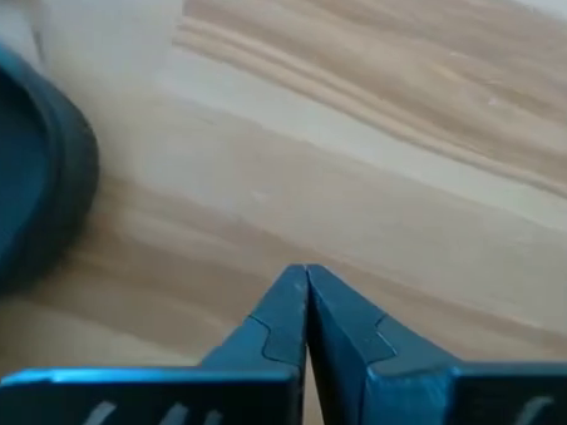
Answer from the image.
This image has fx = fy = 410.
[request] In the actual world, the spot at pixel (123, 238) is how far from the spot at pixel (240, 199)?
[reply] around 4.5 cm
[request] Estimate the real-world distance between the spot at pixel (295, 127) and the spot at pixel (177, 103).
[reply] around 4.4 cm
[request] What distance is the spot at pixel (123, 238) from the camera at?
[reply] around 14.6 cm
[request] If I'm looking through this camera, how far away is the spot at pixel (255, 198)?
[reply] around 14.9 cm
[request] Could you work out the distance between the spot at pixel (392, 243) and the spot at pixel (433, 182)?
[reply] around 2.8 cm
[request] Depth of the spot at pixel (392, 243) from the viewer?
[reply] around 15.2 cm
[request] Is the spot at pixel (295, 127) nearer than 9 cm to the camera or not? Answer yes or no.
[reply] no
